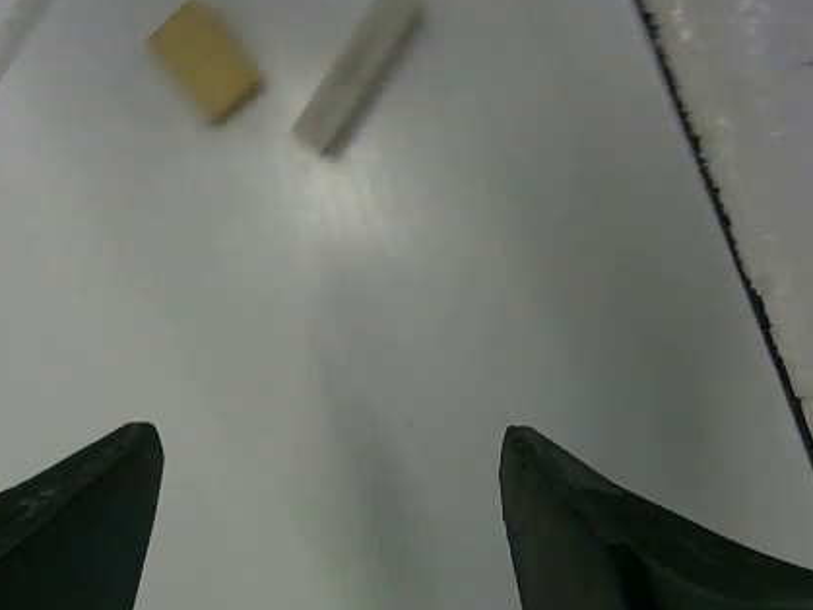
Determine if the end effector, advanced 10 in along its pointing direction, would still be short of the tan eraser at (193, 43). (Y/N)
N
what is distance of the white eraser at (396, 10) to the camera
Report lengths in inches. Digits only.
8.7
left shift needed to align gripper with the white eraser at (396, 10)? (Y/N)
N
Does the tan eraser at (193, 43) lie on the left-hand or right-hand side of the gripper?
left
